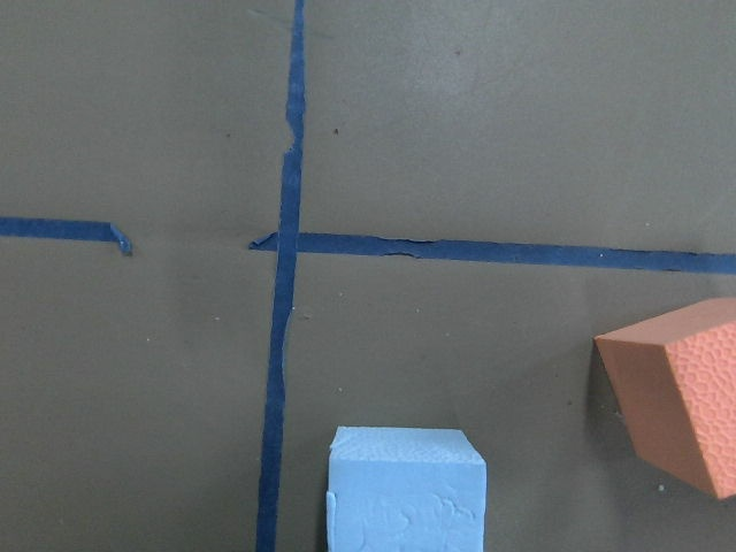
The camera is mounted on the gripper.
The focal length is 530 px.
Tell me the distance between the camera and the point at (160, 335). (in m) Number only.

0.26

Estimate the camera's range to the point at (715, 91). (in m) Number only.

0.26

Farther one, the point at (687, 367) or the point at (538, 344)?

point at (538, 344)

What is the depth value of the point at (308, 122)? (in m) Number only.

0.27

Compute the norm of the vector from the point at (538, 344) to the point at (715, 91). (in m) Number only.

0.16

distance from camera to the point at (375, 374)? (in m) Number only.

0.26

